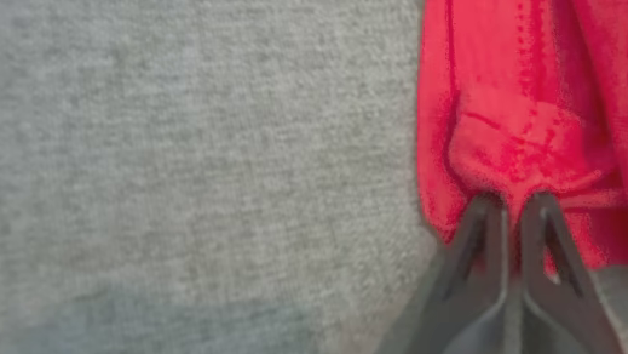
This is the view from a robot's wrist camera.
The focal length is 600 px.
Guess how far point <131, 300> is from the lens. Give it in meters. Round it. Return JSON. Answer: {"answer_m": 0.08}
Distance between point <168, 103> and point <142, 352> please
Give it in meters. Round it. Return JSON. Answer: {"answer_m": 0.03}
What's the distance to point <168, 103> from the camera position? Give it in meters. Round it. Return JSON. Answer: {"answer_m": 0.09}
How far is point <121, 119> from where the picture was taken? Give it in meters. Round it. Return JSON. Answer: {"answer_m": 0.09}
What's the camera depth reading for point <142, 352>? Give it in meters. Round it. Return JSON. Answer: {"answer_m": 0.08}
Could you tell me how far apart point <121, 119> and point <622, 52> really are? Give it in meters. Round it. Return JSON. Answer: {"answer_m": 0.08}
Tell me the distance from the viewpoint to point <341, 274>. Give it in meters. Round it. Return JSON. Answer: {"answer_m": 0.08}
camera to point <622, 52> distance pls
Give it in meters. Round it. Return JSON. Answer: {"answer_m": 0.09}
